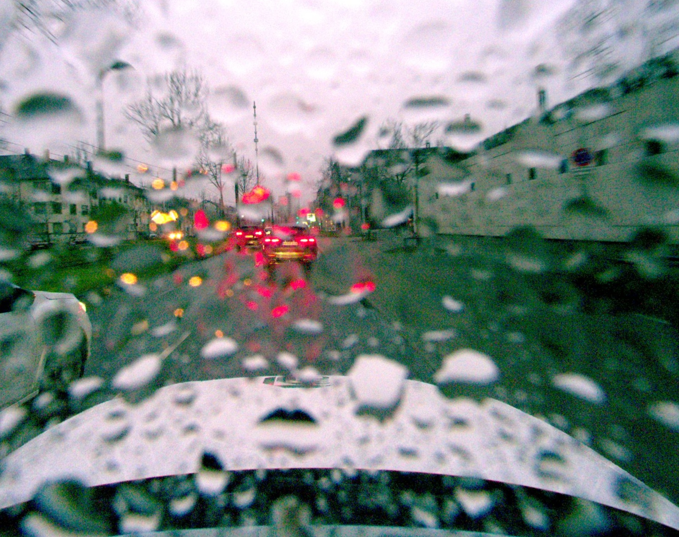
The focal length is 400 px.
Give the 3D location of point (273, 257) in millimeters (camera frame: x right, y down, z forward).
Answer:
(-2192, -355, 12866)

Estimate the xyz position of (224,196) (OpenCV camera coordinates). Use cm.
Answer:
(-952, -575, 3172)

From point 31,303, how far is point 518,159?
24252 mm

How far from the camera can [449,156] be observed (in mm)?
34126

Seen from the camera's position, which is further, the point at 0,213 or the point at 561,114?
the point at 0,213

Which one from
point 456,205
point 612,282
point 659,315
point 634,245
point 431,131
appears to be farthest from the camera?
point 456,205

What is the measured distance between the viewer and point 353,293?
8887 mm

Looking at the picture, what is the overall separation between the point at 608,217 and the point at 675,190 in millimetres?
2882

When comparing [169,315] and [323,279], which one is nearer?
[169,315]

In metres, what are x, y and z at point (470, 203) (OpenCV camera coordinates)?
(9.11, -4.64, 29.66)

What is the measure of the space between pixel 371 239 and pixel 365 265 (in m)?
18.4

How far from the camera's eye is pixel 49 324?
10.2 ft

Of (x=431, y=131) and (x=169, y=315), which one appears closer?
(x=169, y=315)

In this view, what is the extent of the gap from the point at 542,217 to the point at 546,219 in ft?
1.06

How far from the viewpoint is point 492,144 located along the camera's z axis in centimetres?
2662

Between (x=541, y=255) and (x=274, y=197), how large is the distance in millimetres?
8900

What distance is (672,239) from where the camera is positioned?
14.7 m

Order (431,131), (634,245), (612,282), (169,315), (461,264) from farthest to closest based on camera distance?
(431,131) > (634,245) > (461,264) > (612,282) > (169,315)

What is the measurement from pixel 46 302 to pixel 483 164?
2771 centimetres

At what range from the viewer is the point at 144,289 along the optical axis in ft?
32.5

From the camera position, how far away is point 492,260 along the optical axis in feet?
44.7

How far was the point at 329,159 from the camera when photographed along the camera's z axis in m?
49.9

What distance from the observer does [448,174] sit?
109ft
